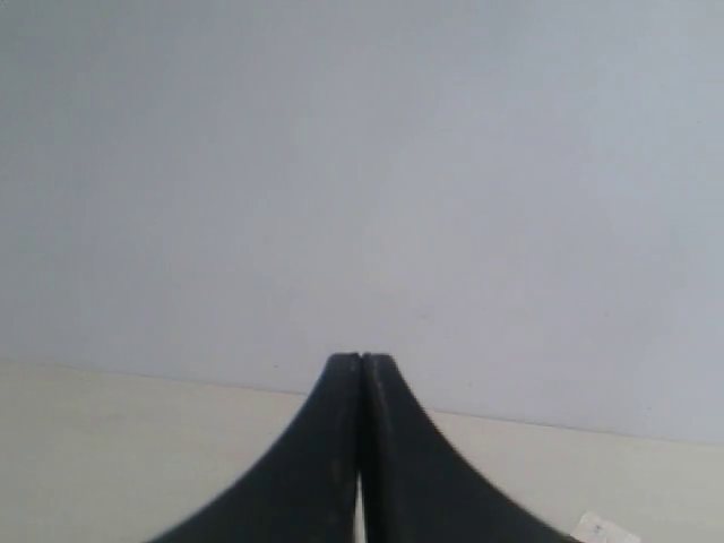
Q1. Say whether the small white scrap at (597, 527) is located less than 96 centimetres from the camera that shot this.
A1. Yep.

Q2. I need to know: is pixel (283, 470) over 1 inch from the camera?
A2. Yep.

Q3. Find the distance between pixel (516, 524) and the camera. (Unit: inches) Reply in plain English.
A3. The camera is separated from pixel (516, 524) by 2.4 inches.

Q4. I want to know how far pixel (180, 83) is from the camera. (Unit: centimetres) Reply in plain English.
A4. The depth of pixel (180, 83) is 60.5 centimetres.

